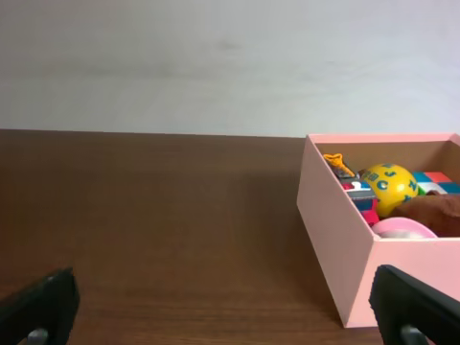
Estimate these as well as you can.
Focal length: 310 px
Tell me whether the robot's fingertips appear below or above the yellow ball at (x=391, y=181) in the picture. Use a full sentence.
In the picture, the robot's fingertips are below the yellow ball at (x=391, y=181).
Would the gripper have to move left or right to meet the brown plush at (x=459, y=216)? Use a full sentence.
From the hand's current position, the brown plush at (x=459, y=216) is to the right.
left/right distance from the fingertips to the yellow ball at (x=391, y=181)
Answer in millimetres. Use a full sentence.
Measured left/right from the fingertips, the yellow ball at (x=391, y=181) sits 187 millimetres to the right.
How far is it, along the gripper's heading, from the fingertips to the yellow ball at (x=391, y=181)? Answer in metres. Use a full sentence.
Projected onto the approach axis, the distance from the fingertips to the yellow ball at (x=391, y=181) comes to 0.243 metres.
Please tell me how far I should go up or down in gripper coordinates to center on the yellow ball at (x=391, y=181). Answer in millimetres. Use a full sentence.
For the arm to point straight at the yellow ball at (x=391, y=181), its up/down shift in the tool frame is 92 millimetres down.
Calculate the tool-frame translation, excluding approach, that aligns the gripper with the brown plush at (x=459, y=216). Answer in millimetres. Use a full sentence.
The sideways and vertical offset from the gripper's axis to the brown plush at (x=459, y=216) is 217 millimetres to the right and 91 millimetres down.
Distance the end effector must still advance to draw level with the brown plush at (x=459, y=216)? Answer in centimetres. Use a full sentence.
The approach depth from the fingertips to the brown plush at (x=459, y=216) is about 17.1 centimetres.
